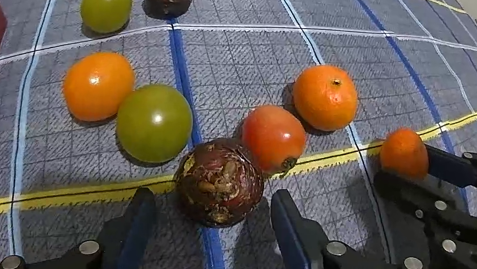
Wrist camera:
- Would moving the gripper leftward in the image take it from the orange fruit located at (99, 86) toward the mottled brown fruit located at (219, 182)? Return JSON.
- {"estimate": "no"}
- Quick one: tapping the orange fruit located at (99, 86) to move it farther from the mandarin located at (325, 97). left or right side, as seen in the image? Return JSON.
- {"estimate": "right"}
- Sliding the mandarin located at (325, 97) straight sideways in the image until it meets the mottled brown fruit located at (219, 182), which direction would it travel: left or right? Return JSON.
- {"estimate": "left"}
